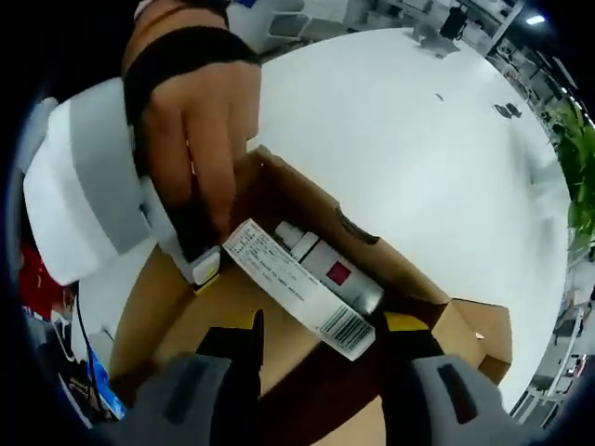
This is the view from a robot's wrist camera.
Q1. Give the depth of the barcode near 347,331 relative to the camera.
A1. 10.2 cm

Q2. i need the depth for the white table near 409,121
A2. 23.9 cm

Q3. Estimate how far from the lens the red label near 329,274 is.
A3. 15.6 cm

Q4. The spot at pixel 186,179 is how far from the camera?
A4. 6.6 cm

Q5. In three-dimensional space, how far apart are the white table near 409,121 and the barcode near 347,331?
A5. 29.1 cm

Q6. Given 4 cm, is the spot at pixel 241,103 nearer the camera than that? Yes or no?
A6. no

